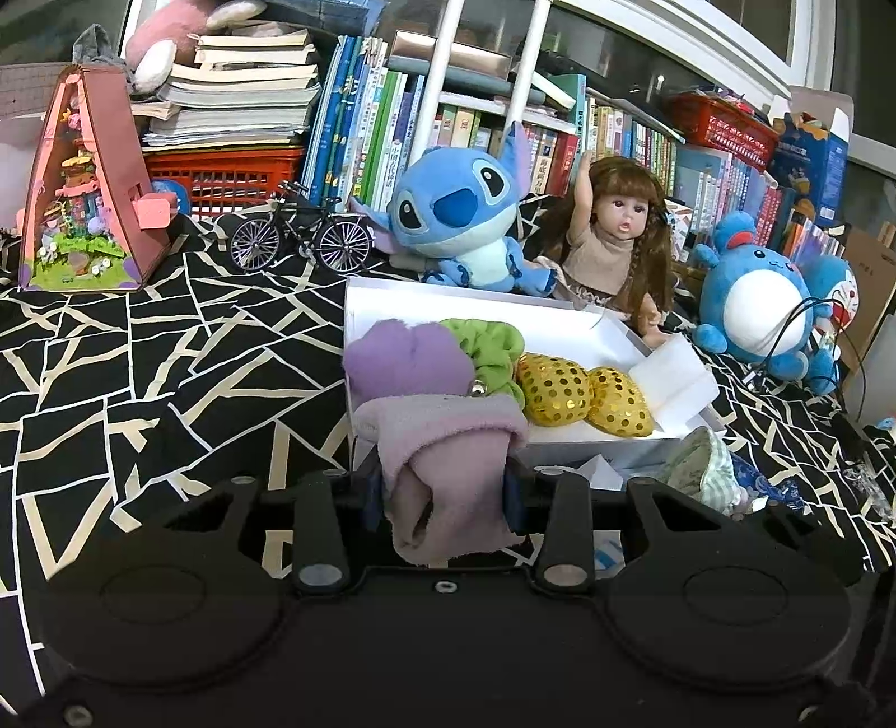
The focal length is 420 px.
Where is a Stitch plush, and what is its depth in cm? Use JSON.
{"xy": [449, 213], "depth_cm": 42.2}
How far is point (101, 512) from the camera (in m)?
0.15
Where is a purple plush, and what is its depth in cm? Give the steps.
Pixel: (396, 360)
Edge pixels: (344, 366), (464, 353)
Apparent size = sqrt((464 - 344)^2 + (366 - 353)^2) = 121 px
Actual size: about 7.7 cm
Depth = focal length * actual size / apparent size = 420 * 7.7 / 121 = 26.7 cm
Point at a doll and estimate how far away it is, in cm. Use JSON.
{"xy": [608, 241], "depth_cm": 50.0}
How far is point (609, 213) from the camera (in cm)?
47.4
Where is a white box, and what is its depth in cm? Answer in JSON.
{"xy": [592, 337], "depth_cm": 46.2}
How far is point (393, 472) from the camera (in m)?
0.12
